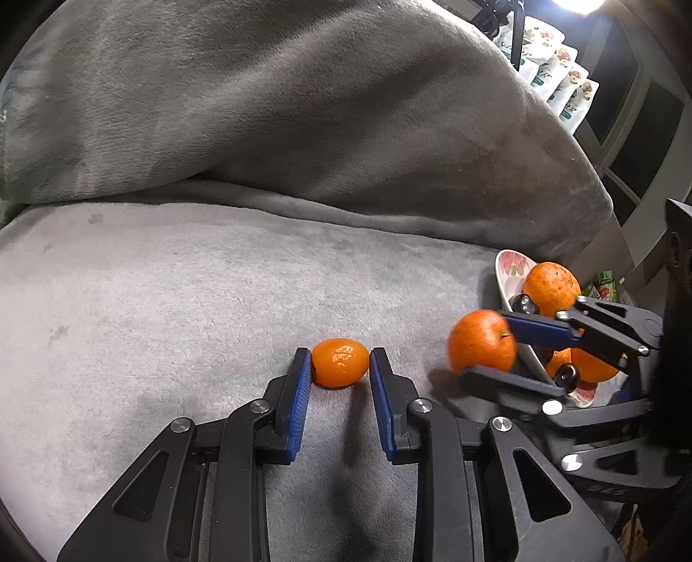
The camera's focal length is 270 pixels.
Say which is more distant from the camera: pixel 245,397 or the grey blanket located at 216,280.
the grey blanket located at 216,280
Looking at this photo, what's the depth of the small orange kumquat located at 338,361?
roughly 11.5 centimeters
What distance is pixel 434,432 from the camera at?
roughly 6.6 centimeters
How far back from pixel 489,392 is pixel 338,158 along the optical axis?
roughly 8.4 centimeters
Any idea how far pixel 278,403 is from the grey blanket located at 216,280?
roughly 8.4 centimeters
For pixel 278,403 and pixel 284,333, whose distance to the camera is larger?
pixel 284,333
